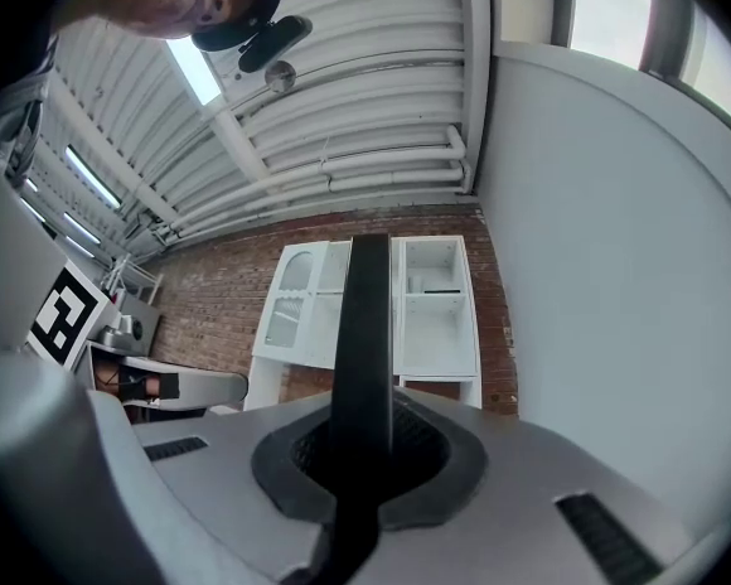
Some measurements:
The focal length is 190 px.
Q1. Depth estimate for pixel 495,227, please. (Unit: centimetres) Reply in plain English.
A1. Close to 107.5 cm.

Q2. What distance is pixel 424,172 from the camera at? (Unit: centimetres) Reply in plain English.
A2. Estimated at 116.7 cm.

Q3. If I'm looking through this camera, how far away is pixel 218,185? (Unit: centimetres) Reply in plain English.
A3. It's roughly 174.8 cm from the lens.

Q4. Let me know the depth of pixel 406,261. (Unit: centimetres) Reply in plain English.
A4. Maybe 106.3 cm.

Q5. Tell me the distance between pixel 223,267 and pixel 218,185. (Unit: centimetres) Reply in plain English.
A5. Somewhere around 99.9 cm.

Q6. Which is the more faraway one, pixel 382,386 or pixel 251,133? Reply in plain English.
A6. That would be pixel 251,133.

